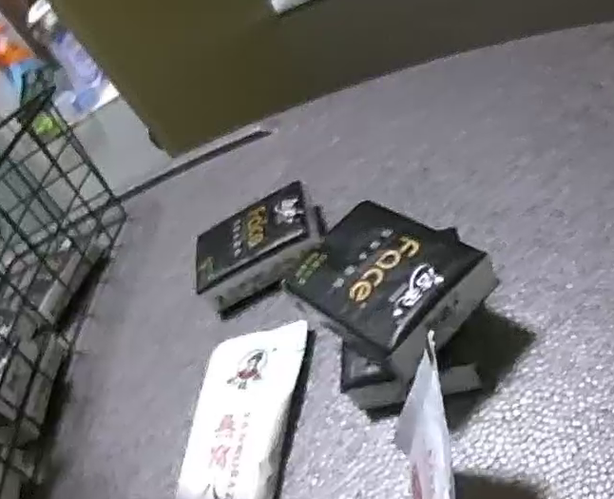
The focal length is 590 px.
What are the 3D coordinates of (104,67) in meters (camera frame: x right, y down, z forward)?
(-0.183, -0.169, 0.486)

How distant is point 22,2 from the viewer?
1020 millimetres

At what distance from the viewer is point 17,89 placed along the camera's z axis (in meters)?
1.055

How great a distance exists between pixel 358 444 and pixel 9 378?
200mm

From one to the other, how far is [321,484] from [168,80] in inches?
18.62

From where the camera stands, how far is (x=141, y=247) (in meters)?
0.371

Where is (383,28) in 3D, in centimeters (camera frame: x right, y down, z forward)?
(9.4, -33.0, 82.1)

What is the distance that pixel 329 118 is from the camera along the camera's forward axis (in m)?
0.357

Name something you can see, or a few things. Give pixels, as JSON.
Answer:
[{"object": "small white sachet", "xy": [431, 434]}]

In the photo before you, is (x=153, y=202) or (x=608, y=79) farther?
(x=153, y=202)

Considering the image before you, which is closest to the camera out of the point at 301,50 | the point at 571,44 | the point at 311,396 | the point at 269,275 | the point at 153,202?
the point at 311,396

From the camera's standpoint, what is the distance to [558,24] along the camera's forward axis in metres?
0.753

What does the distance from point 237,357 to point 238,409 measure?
0.026 meters

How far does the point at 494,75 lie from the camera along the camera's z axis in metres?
0.310

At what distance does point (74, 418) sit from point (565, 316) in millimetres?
251

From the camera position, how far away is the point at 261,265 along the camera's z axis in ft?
0.852

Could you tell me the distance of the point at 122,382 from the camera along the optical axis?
11.42 inches

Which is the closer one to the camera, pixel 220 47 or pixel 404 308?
pixel 404 308
